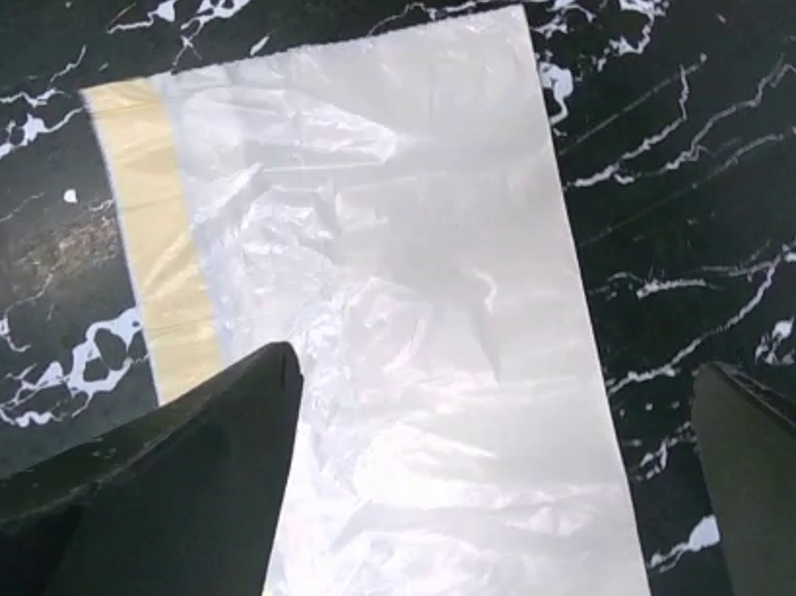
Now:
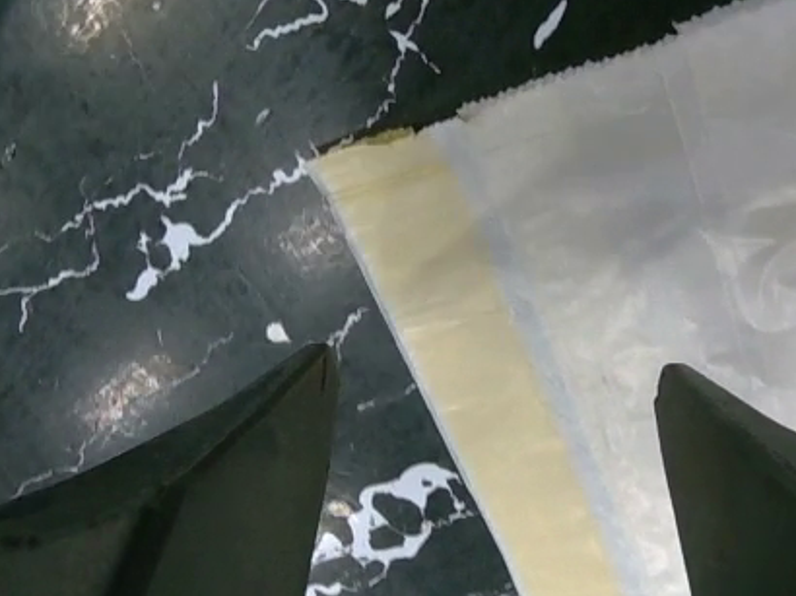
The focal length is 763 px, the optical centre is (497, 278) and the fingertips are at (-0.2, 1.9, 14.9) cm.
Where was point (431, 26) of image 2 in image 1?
[202, 37]
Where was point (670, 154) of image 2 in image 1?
[291, 114]
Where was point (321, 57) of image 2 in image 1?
[144, 43]
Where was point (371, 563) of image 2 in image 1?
[79, 394]
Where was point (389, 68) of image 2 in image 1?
[176, 53]
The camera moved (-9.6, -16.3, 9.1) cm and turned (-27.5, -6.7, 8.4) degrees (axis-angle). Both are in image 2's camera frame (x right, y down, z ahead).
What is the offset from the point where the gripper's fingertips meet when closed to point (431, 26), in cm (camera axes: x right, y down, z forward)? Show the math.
Match in image 1: (202, 37)
Lens distortion: small
Corrected for the turn = (202, 37) rotated by (27.5, 6.7, -8.4) degrees = (156, -395)
Parallax in y = -395 - 26 = -421 px
Pixels from centre = -395 - 278 = -673 px
Depth = (focal length · move down - pixels from centre · move ahead) / parallax = (763 · (-16.3) - (-673) · 9.1) / (-421) = (-12436.9 - (-6124.3)) / (-421) = -6312.6 / (-421) = 15.0 cm
Right of the camera = (x - centre x) · depth / focal length = (431 - 497) · 15.0 / 763 = -1.3 cm
Down from the camera = (y - centre y) · depth / focal length = (26 - 278) · 15.0 / 763 = -5.0 cm
Offset = (right, down, depth) - fingertips = (-1.3, -5.0, 15.0) - (-0.2, 1.9, 14.9) = (-1.1, -6.9, 0.1) cm
Between the fingers? no
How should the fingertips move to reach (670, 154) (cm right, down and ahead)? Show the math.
Match in image 1: (291, 114)
Lens distortion: small
Corrected for the turn = (291, 114) rotated by (27.5, 6.7, -8.4) degrees = (289, -302)
Parallax in y = -302 - 154 = -456 px
Pixels from centre = -302 - 278 = -580 px
Depth = (focal length · move down - pixels from centre · move ahead) / parallax = (763 · (-16.3) - (-580) · 9.1) / (-456) = (-12436.9 - (-5278)) / (-456) = -7158.9 / (-456) = 15.7 cm
Right of the camera = (x - centre x) · depth / focal length = (670 - 497) · 15.7 / 763 = 3.6 cm
Down from the camera = (y - centre y) · depth / focal length = (154 - 278) · 15.7 / 763 = -2.6 cm
Offset = (right, down, depth) - fingertips = (3.6, -2.6, 15.7) - (-0.2, 1.9, 14.9) = (3.8, -4.5, 0.8) cm
Between the fingers? no
